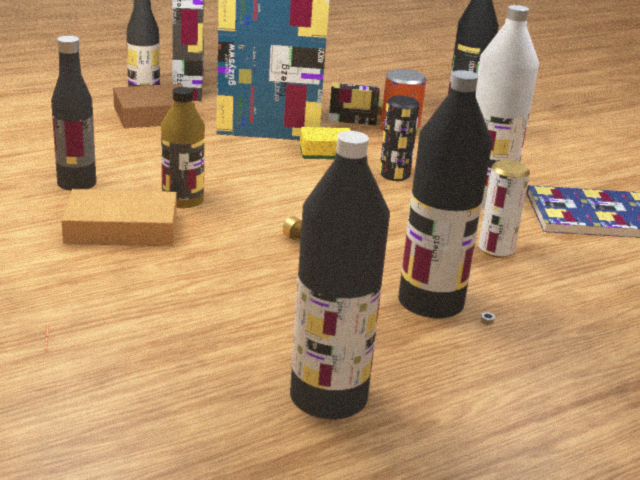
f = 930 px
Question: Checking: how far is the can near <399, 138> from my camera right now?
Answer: 1.5 m

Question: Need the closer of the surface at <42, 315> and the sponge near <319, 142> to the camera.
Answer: the surface at <42, 315>

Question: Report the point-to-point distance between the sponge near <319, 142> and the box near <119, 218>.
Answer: 0.4 m

